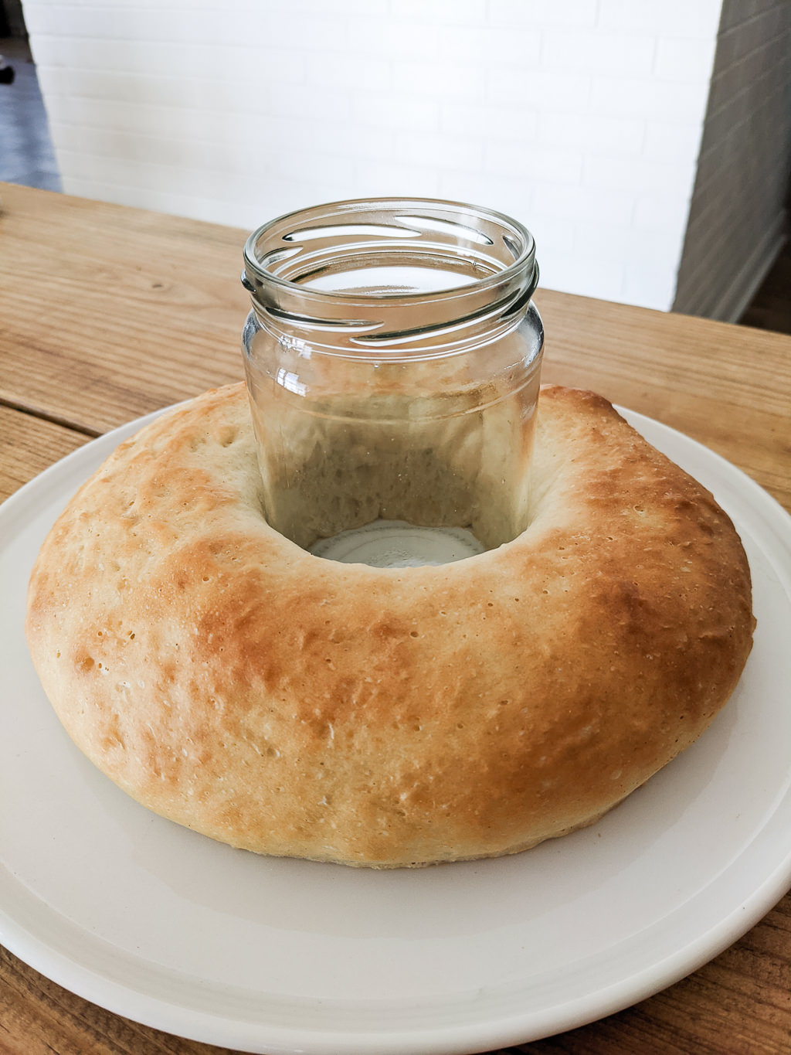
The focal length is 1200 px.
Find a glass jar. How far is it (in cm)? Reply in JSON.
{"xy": [393, 366], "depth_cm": 37.2}
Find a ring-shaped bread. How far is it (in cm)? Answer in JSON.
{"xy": [386, 649], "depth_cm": 31.3}
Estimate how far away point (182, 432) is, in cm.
39.8
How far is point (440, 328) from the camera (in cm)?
31.7
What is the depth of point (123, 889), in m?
0.31
